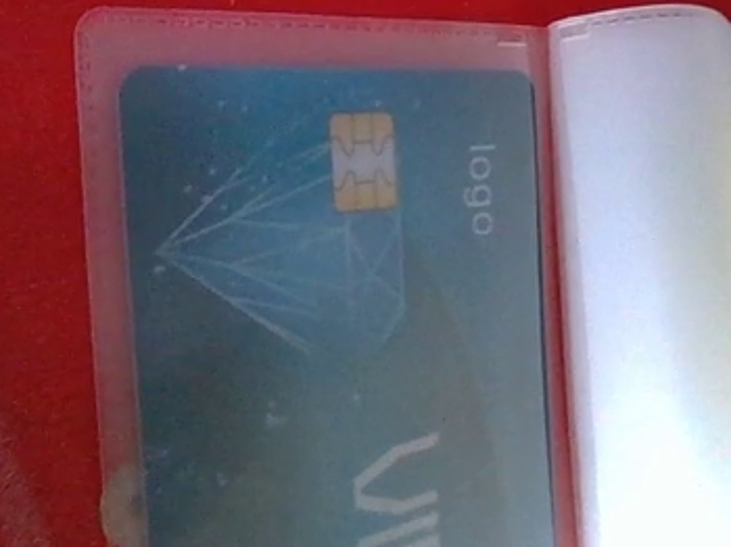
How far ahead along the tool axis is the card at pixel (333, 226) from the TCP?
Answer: 0.3 in
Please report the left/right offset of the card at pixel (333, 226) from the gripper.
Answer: 0.4 in left
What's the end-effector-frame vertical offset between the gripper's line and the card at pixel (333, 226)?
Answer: 0.9 in up
